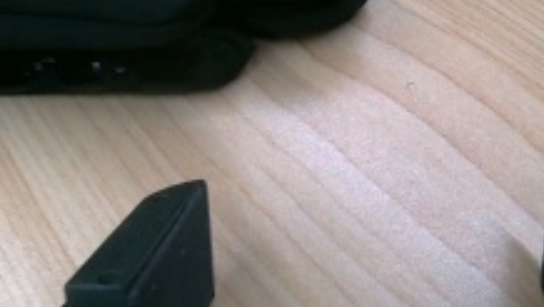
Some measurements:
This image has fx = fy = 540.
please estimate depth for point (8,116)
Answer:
around 13.2 centimeters
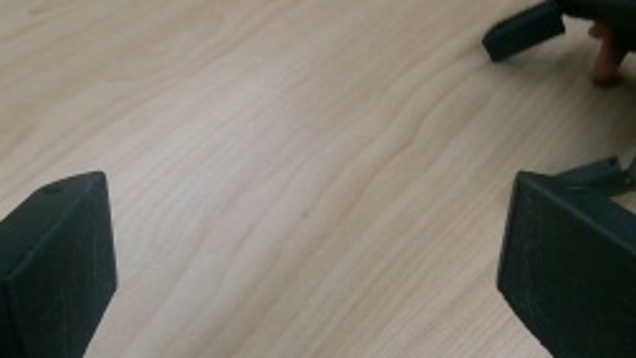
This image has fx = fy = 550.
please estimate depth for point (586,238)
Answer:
around 8.7 centimeters
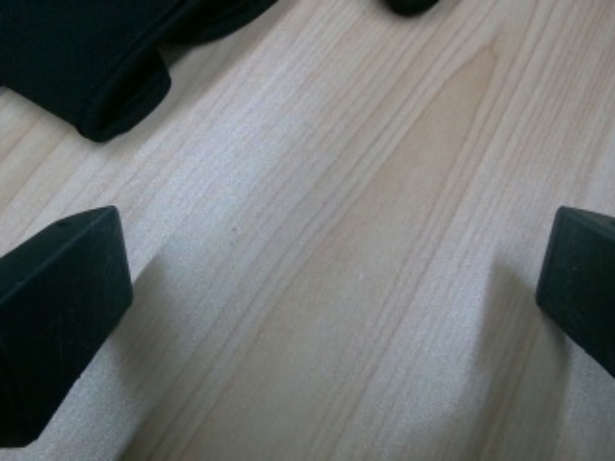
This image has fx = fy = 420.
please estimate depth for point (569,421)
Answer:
around 8.8 centimeters
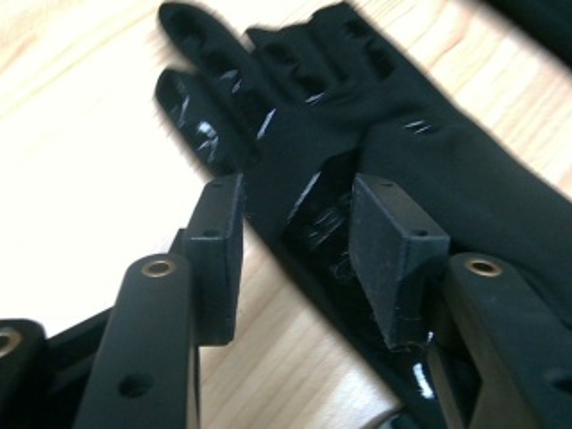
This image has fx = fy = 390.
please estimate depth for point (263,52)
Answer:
around 16.4 centimeters
